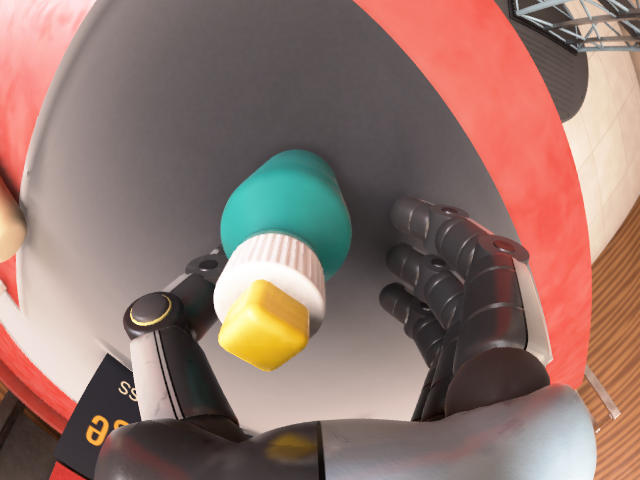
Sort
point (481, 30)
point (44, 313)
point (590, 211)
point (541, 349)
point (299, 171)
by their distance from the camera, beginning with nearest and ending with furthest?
point (541, 349)
point (299, 171)
point (481, 30)
point (44, 313)
point (590, 211)

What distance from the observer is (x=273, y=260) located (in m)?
0.056

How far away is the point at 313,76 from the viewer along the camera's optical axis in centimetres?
13.7

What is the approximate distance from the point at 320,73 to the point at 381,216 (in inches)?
4.08

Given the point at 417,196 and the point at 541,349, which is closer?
the point at 541,349

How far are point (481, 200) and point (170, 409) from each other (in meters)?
0.220

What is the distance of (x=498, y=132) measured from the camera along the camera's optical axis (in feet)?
0.503

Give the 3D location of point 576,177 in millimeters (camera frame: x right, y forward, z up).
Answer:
(256, 167, 62)

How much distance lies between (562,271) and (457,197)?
204mm

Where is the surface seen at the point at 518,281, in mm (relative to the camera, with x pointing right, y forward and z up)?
(59, 62, -12)

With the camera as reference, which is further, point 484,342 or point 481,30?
point 481,30

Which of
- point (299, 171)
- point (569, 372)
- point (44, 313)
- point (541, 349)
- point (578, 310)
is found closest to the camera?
point (541, 349)

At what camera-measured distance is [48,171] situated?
0.475 ft

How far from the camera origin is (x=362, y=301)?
0.212 m

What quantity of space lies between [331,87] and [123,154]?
0.156 metres

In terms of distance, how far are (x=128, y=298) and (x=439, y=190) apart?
0.291 metres

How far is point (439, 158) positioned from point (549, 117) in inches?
4.85

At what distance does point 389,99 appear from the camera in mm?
144

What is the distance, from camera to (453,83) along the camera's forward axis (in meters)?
0.139

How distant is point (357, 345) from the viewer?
9.30 inches

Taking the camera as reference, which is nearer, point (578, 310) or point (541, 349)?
point (541, 349)

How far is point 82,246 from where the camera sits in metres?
0.180

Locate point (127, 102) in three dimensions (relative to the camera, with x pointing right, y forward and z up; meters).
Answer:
(-0.137, 0.133, 0.098)
